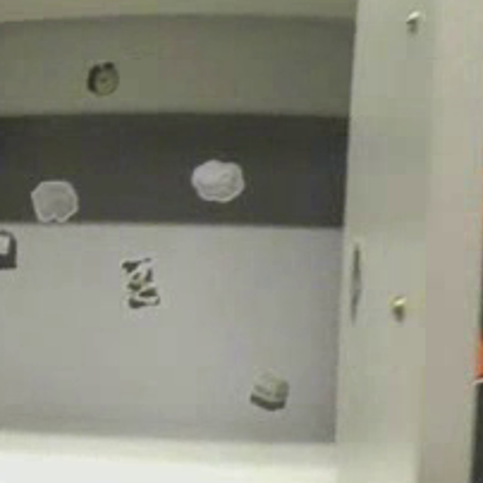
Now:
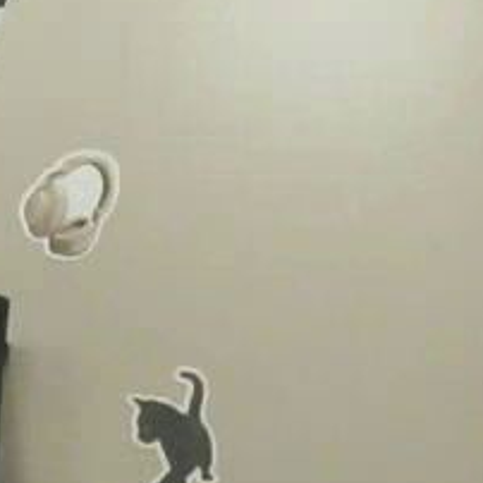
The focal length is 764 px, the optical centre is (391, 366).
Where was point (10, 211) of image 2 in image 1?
moved
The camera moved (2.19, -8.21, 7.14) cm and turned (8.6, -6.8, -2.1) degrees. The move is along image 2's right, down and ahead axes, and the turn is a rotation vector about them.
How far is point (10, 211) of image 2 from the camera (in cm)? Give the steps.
Match in image 1: it moved, so can't triangulate
Estimated depth ≈ 28.1 cm
